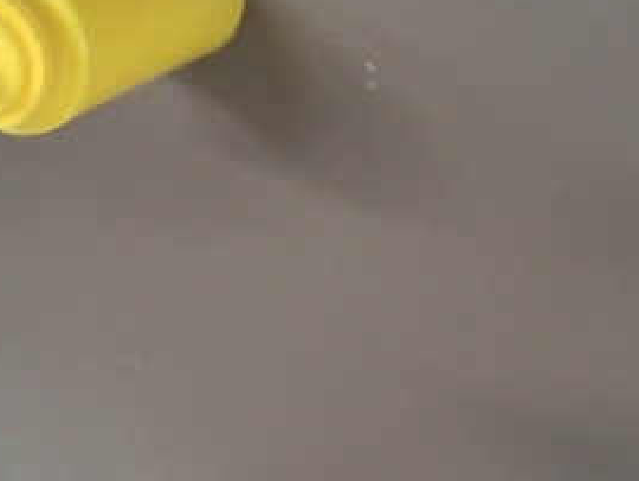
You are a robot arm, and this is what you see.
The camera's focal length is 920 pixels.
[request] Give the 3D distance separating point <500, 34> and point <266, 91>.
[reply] 9 cm
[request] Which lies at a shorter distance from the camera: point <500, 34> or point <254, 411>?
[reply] point <500, 34>
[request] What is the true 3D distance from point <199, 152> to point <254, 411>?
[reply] 13 cm
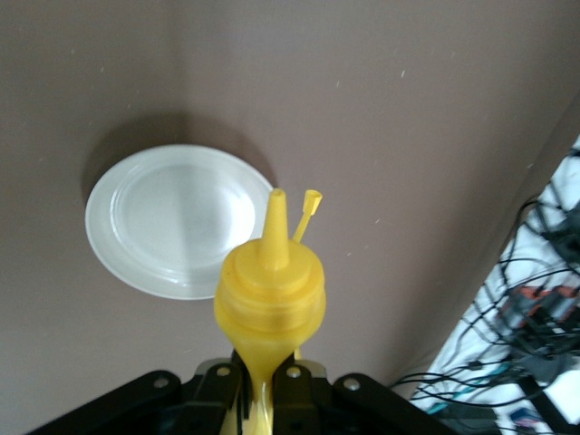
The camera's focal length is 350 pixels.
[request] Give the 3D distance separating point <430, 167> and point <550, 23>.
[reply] 17 cm
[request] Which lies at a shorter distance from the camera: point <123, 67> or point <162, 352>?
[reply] point <123, 67>
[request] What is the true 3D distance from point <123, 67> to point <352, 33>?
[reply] 20 cm
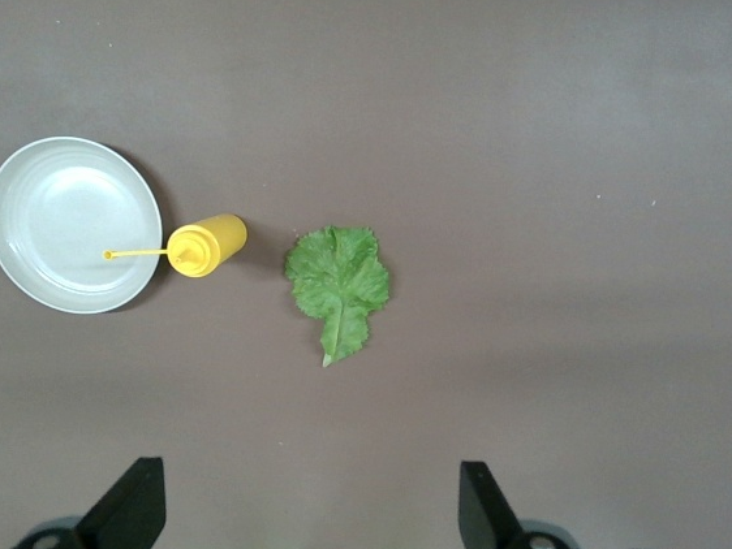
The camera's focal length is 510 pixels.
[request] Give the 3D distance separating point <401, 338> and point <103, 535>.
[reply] 52 cm
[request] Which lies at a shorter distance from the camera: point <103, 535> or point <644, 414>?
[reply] point <103, 535>
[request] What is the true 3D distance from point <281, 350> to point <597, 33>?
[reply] 50 cm
